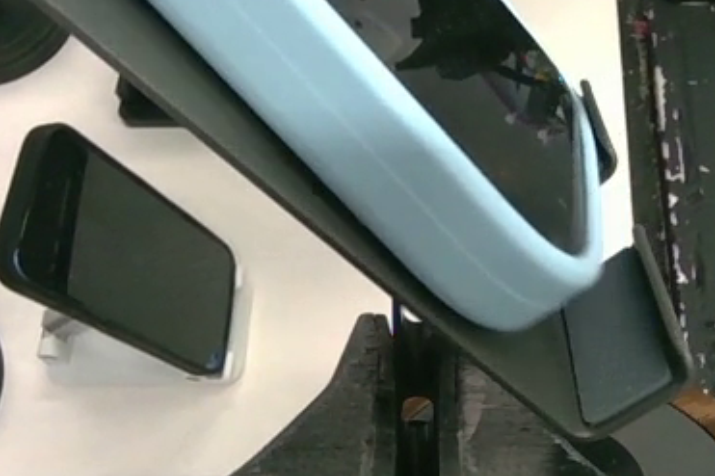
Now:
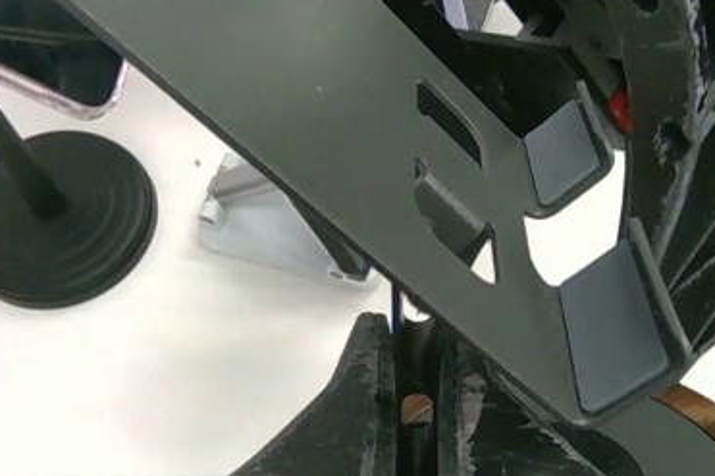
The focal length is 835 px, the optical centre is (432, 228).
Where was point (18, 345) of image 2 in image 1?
out of view
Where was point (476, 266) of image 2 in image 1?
moved
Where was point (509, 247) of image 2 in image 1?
moved
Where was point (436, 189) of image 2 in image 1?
moved
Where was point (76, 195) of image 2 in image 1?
out of view
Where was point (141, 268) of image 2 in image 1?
out of view
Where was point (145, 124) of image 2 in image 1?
out of view
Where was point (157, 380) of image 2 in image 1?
out of view
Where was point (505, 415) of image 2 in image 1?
on the gripper
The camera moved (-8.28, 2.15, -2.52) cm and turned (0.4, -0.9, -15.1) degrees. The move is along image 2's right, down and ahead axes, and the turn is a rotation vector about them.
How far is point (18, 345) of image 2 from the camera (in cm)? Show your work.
In image 1: out of view, so can't triangulate
Depth by eye ≈ 45.7 cm
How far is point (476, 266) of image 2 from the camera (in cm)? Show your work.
In image 1: it moved, so can't triangulate
Depth by eye ≈ 10.6 cm
